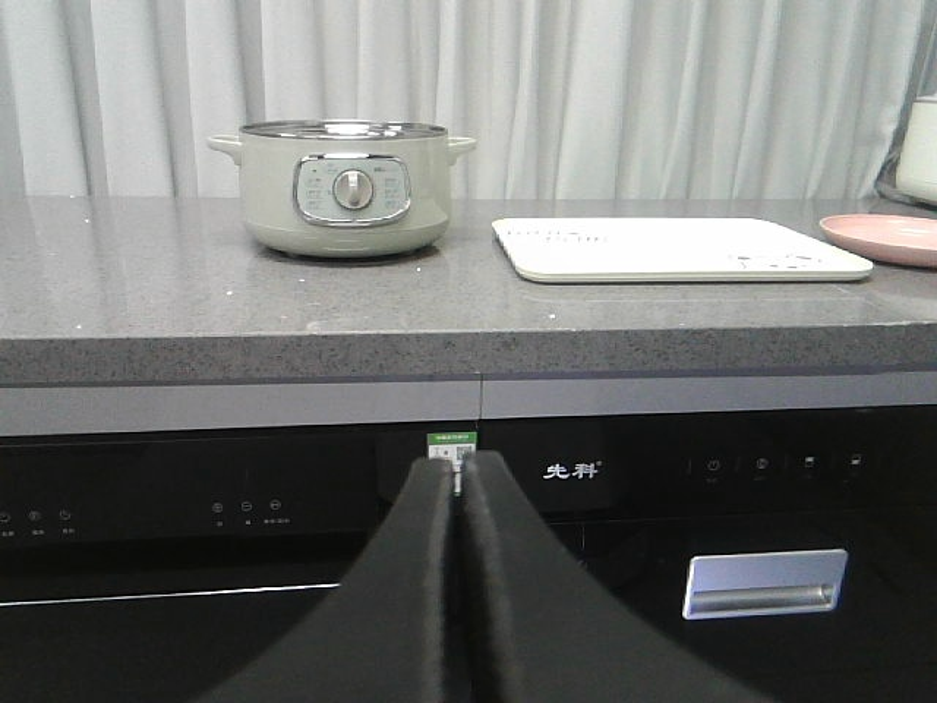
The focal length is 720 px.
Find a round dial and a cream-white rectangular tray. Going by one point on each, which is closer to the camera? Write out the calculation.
Round dial: pixel (353, 189), depth: about 72.7 cm
Cream-white rectangular tray: pixel (551, 249), depth: about 85.2 cm
Comparison: 72.7 < 85.2
Closer: round dial
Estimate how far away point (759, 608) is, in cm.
73.9
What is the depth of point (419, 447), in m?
0.642
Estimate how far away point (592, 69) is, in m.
1.144
